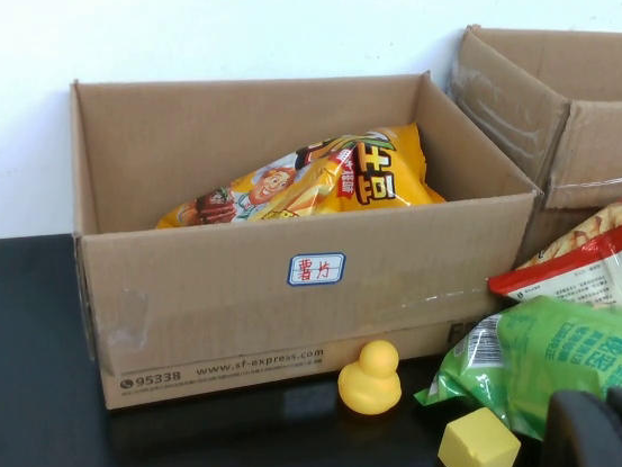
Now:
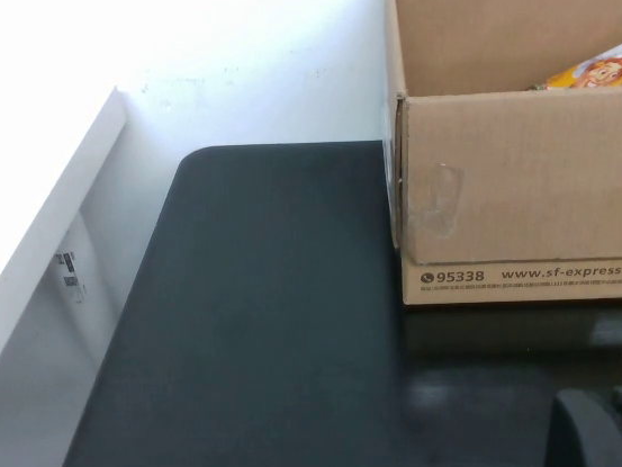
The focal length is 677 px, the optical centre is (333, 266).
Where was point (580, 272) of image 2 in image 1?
[264, 362]
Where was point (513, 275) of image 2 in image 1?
[206, 371]
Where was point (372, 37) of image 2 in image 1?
[64, 141]
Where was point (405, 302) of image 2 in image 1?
[108, 407]
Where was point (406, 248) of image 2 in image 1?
[102, 361]
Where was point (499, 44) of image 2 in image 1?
[188, 150]
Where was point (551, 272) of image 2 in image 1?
[239, 365]
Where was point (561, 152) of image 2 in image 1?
[230, 272]
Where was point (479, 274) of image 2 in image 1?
[176, 374]
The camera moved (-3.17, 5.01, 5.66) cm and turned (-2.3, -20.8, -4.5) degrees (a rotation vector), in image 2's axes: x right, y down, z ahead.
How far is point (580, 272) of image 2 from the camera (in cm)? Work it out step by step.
In image 1: (264, 362)
Lens distortion: small
Corrected for the turn = (264, 362) rotated by (2.3, 20.8, 4.5) degrees = (507, 340)
Parallax in x = 507 - 580 = -73 px
Pixels from centre = 507 - 333 = 174 px
Depth = (focal length · move right - pixels from centre · move ahead) / parallax = (677 · (-3.17) - 174 · 5.66) / (-73) = (-2146.09 - 984.84) / (-73) = -3130.93 / (-73) = 42.9 cm
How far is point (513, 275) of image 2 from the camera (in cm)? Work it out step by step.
In image 1: (206, 371)
Lens distortion: small
Corrected for the turn = (206, 371) rotated by (2.3, 20.8, 4.5) degrees = (448, 342)
Parallax in y = 342 - 275 = 67 px
Pixels from centre = 342 - 266 = 76 px
Depth = (focal length · move down - pixels from centre · move ahead) / parallax = (677 · 5.01 - 76 · 5.66) / 67 = (3391.77 - 430.16) / 67 = 2961.61 / 67 = 44.2 cm
